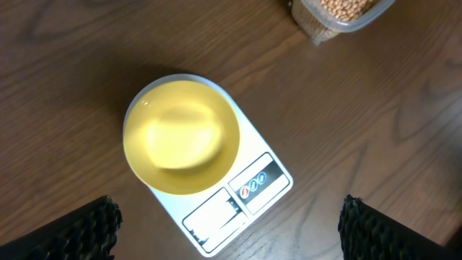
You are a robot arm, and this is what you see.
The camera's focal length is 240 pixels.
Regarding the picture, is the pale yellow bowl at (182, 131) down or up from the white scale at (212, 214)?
up
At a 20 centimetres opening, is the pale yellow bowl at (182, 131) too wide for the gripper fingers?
No.
